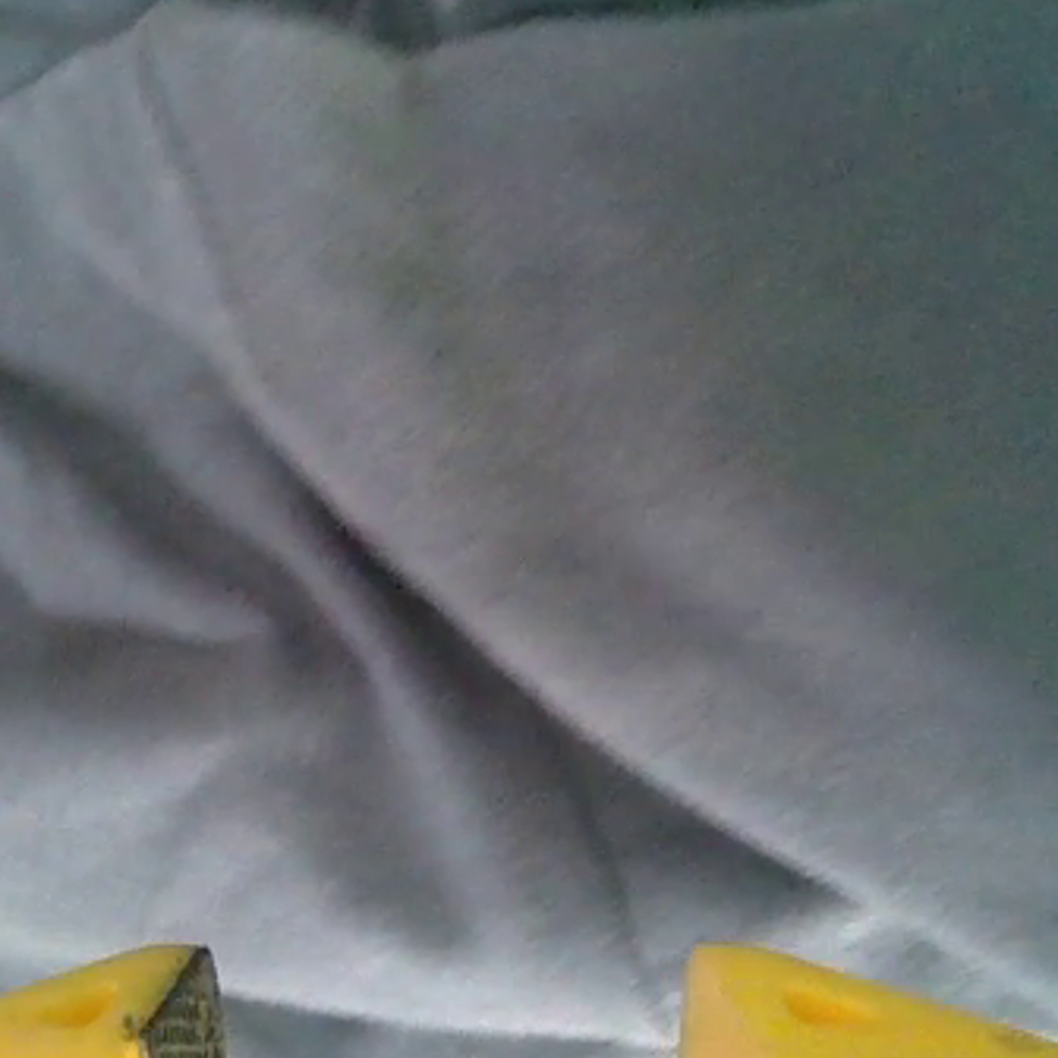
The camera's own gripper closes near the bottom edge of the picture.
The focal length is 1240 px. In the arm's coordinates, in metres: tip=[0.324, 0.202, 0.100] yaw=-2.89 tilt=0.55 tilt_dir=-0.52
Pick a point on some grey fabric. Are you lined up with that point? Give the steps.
Grey fabric: pixel (451, 398)
Going straight down, the gripper lands at: (657, 790)
Gap right in the image: about -0.021 m
Gap up in the image: about 0.048 m
Image right, in the arm's axes = (cos(yaw), sin(yaw)) = (cos(-2.89), sin(-2.89)) = (-0.969, -0.249)
Image up, in the arm's axes = (-sin(yaw), cos(yaw)) = (0.249, -0.969)
Move = gap right * image right + gap up * image up = -0.021 * (-0.969, -0.249) + 0.048 * (0.249, -0.969) = (0.032, -0.041) m
Goal = tip + move = (0.324, 0.202) + (0.032, -0.041) = (0.356, 0.161) m
Distance to move = sqrt(0.032^2 + (-0.041)^2) = 0.052 m
Lined up (within 0.02 m)? 0.052 >= 0.02, so no
